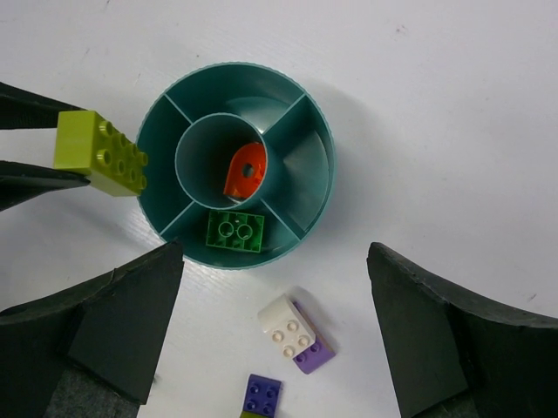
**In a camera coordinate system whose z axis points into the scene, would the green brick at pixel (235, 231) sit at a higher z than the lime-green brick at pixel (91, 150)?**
Yes

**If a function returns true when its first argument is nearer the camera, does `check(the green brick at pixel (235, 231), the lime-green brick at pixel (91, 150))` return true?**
No

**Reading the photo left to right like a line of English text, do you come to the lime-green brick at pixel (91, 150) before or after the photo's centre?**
Before

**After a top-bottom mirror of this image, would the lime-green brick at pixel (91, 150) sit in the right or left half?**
Left

